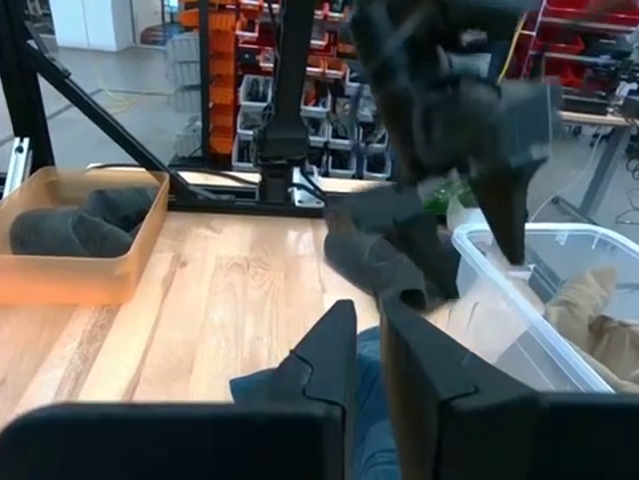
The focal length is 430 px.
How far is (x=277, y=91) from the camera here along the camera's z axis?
61.0cm

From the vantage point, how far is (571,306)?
1.235 feet

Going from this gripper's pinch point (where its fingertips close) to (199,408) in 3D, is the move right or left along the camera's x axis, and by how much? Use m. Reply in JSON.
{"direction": "left", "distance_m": 0.020}

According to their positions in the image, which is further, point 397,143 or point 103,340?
point 103,340

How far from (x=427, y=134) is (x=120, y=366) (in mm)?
351

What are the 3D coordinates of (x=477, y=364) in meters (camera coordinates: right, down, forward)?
(0.025, 0.020, 0.068)

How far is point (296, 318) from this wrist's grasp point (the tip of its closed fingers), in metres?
0.40

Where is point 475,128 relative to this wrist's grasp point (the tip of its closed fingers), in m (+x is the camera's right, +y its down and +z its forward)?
(0.082, -0.085, 0.145)

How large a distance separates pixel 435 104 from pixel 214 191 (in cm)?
53.1

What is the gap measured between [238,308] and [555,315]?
329mm

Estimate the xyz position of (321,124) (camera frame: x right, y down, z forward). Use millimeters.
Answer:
(10, -609, 2288)

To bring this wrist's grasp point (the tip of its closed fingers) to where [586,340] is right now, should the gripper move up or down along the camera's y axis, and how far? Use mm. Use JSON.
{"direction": "down", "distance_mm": 71}

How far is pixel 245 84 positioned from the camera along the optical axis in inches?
87.91

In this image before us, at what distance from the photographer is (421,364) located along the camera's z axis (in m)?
0.07

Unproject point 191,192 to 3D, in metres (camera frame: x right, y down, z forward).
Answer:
(-0.206, -0.076, 0.690)

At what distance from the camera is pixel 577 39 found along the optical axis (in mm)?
4151

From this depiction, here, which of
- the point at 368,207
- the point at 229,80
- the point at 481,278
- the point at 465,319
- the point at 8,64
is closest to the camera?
the point at 368,207

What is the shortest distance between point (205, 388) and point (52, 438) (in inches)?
15.58

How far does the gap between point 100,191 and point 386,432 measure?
1.599 ft

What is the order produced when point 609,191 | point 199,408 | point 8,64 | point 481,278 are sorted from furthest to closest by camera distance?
point 609,191, point 8,64, point 481,278, point 199,408

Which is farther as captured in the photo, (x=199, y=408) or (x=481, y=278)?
(x=481, y=278)

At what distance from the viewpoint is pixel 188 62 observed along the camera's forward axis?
2.49 meters

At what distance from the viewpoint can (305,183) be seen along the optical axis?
73.9cm

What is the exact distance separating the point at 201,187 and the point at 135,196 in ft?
0.49

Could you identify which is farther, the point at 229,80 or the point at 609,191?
the point at 609,191

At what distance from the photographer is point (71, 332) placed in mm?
445

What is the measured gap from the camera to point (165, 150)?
2.80 metres
